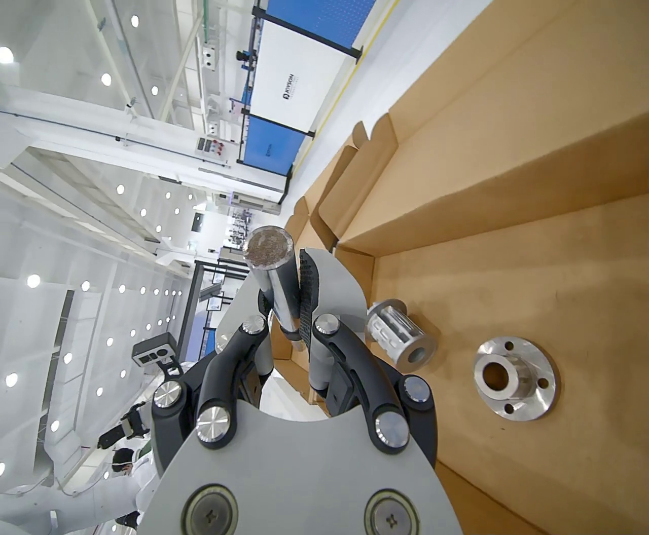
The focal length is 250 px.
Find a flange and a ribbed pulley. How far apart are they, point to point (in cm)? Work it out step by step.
Flange: pixel (512, 378), depth ≈ 15.0 cm
Ribbed pulley: pixel (401, 333), depth ≈ 23.1 cm
Offset across the image ≈ 4.7 cm
Depth offset = 23.1 - 15.0 = 8.1 cm
Distance = sqrt(offset across the image^2 + depth offset^2) = sqrt(4.7^2 + 8.1^2) = 9.4 cm
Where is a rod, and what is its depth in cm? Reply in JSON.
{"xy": [276, 296], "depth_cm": 10.1}
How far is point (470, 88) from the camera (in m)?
0.27
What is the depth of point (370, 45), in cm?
232.5
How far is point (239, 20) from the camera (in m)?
3.39
